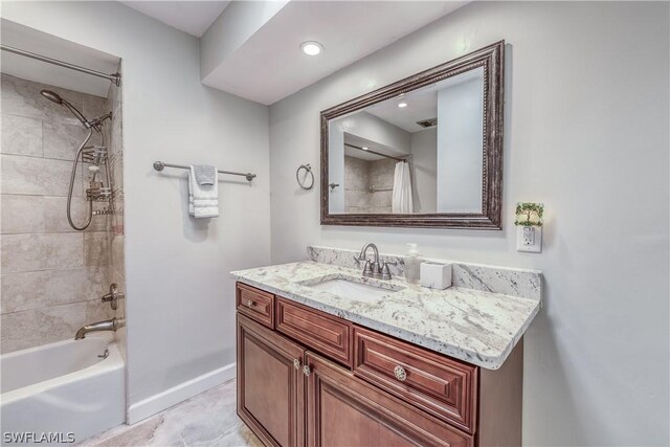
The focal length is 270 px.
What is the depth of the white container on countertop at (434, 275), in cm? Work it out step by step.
Opposite edges: (419, 275), (452, 275)
Actual size ≈ 14.5 cm
Size in the image = 452 - 419 = 33 px
Distance = focal length × actual size / size in the image = 270 × 14.5 / 33 = 118.6 cm
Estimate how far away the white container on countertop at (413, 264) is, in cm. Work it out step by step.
Opposite edges: (412, 243), (412, 284)
Actual size ≈ 20.0 cm
Size in the image = 284 - 243 = 41 px
Distance = focal length × actual size / size in the image = 270 × 20.0 / 41 = 131.7 cm
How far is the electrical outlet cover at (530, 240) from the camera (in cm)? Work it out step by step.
Opposite edges: (529, 225), (529, 252)
Actual size ≈ 10.4 cm
Size in the image = 252 - 225 = 27 px
Distance = focal length × actual size / size in the image = 270 × 10.4 / 27 = 104.0 cm
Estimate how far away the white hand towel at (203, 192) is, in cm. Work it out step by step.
Opposite edges: (203, 165), (203, 218)
Actual size ≈ 35.5 cm
Size in the image = 218 - 165 = 53 px
Distance = focal length × actual size / size in the image = 270 × 35.5 / 53 = 180.8 cm
